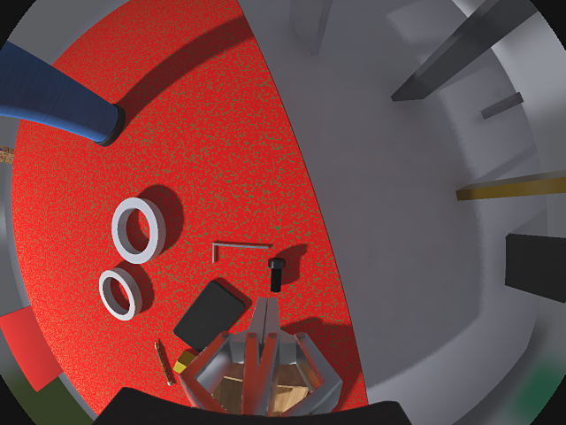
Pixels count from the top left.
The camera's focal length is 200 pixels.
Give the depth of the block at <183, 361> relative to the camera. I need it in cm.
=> About 25.5 cm.
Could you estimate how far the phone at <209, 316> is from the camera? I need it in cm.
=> I'd say 28.0 cm.
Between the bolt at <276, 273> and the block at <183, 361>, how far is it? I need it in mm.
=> That's roughly 240 mm.
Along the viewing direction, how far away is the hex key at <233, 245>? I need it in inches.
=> Depth: 11.2 in.
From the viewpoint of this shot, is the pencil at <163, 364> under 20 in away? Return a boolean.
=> True
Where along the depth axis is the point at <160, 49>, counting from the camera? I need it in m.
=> I'd estimate 0.287 m.
